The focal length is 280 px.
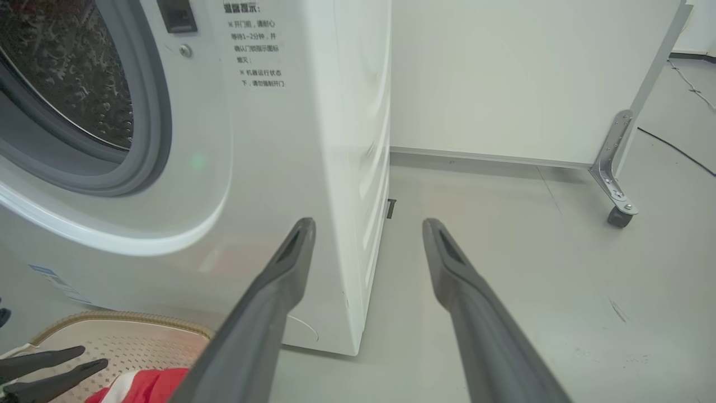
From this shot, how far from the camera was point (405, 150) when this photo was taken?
31.63 inches

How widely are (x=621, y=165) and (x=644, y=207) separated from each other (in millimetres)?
125

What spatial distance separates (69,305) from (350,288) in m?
0.632

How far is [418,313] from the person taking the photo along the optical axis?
1.644 ft

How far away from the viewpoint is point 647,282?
52.1 cm

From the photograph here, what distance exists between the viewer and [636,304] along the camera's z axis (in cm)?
48.9

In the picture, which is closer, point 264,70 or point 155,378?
point 264,70

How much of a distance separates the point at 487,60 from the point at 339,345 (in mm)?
667

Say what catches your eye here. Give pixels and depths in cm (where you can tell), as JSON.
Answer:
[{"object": "cable", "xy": [676, 149]}, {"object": "castor bracket", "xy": [608, 163], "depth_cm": 69.3}]

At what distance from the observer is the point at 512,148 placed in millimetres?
732

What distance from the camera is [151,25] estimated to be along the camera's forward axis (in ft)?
0.592

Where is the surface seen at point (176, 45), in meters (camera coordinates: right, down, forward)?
(-0.127, -0.121, 0.186)

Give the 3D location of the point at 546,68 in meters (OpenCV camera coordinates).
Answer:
(0.418, -0.335, 0.598)

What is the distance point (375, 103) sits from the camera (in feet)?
1.347

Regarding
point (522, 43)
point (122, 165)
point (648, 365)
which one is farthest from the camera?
point (522, 43)

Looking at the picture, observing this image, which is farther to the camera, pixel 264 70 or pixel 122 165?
pixel 122 165

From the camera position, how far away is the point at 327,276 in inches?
11.71

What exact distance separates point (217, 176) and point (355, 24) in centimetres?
18.7
